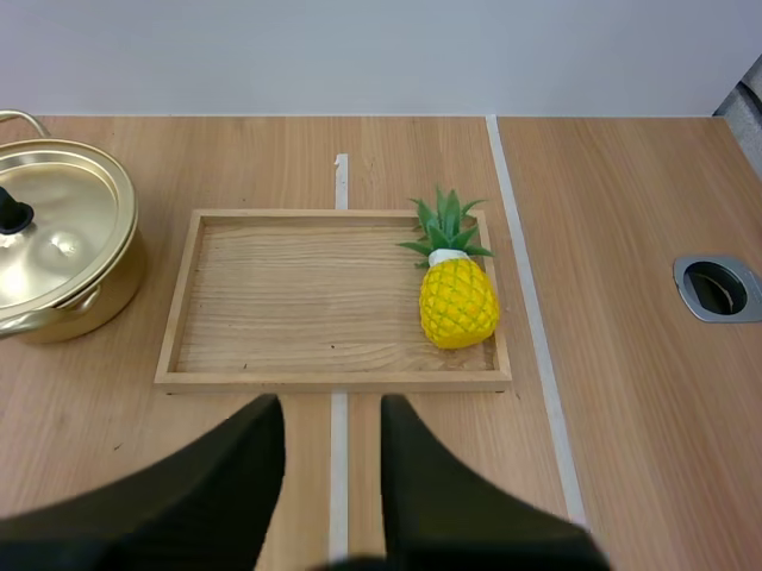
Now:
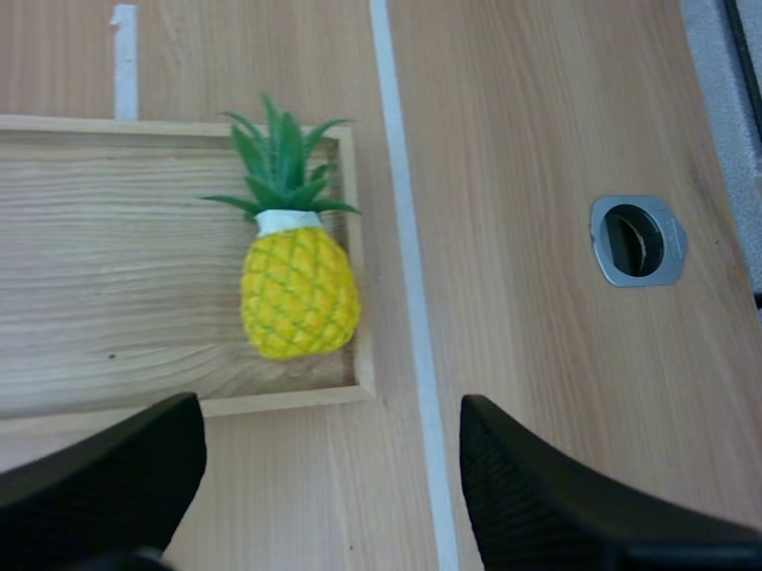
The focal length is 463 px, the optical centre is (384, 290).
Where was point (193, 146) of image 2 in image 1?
[383, 225]
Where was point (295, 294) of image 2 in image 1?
[460, 292]
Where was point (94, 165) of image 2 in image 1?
[325, 237]
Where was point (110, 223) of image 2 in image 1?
[333, 268]
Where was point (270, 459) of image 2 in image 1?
[434, 427]
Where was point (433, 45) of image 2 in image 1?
[536, 163]
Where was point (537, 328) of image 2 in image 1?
[637, 350]
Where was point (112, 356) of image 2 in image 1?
[333, 346]
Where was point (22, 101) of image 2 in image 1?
[286, 206]
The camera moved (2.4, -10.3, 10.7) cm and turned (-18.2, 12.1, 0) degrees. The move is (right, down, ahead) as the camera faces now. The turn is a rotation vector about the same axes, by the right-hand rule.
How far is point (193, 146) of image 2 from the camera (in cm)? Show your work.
In image 1: (383, 225)
Lens distortion: small
Without the rotation = (383, 225) rotated by (18.2, -12.1, 0) degrees = (277, 58)
Shift in y = 58 - 146 = -88 px
Pixels from centre = 58 - 290 = -232 px
Depth = (focal length × move down - pixels from centre × move ahead) / shift = (463 × (-10.3) - (-232) × 10.7) / (-88) = (-4768.9 - (-2482.4)) / (-88) = -2286.5 / (-88) = 26.0 cm
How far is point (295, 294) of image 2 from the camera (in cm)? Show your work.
In image 1: (460, 292)
Lens distortion: small
Without the rotation = (460, 292) rotated by (18.2, -12.1, 0) degrees = (362, 140)
Shift in y = 140 - 294 = -154 px
Pixels from centre = 140 - 290 = -150 px
Depth = (focal length × move down - pixels from centre × move ahead) / shift = (463 × (-10.3) - (-150) × 10.7) / (-154) = (-4768.9 - (-1605)) / (-154) = -3163.9 / (-154) = 20.5 cm
